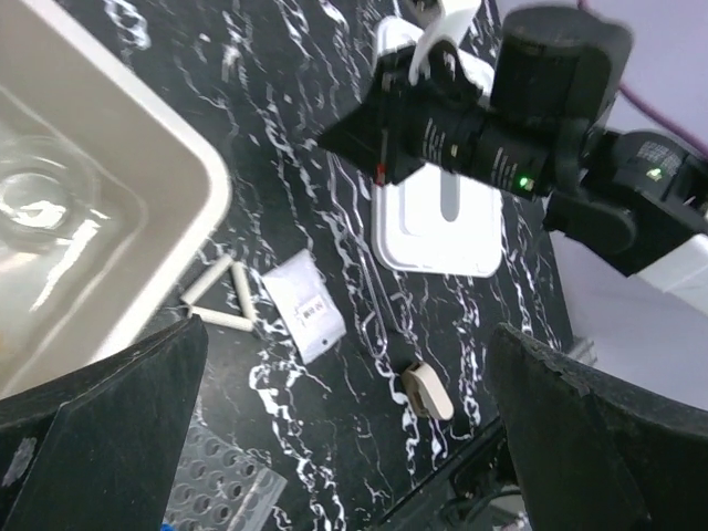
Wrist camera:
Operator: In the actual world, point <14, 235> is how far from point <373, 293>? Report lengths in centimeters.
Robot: 32.4 centimeters
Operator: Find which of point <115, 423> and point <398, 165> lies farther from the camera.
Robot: point <398, 165>
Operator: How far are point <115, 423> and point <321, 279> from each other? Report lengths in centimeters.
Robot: That's roughly 38.4 centimeters.
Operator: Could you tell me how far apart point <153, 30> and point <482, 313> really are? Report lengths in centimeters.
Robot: ~48.9 centimeters
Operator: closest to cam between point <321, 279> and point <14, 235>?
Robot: Closer: point <14, 235>
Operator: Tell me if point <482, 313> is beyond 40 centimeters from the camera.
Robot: Yes.
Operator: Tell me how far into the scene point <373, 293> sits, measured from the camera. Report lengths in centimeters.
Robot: Roughly 51.9 centimeters from the viewpoint.
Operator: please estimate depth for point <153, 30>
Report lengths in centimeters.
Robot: 39.1 centimeters, roughly.
